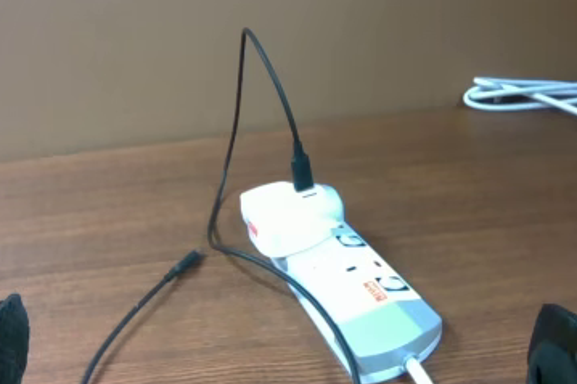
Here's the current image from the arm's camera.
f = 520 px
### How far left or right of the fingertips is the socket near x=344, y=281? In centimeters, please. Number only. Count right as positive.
4.1

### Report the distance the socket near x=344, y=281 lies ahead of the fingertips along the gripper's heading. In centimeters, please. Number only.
19.9

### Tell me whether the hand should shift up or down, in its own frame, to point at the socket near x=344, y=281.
down

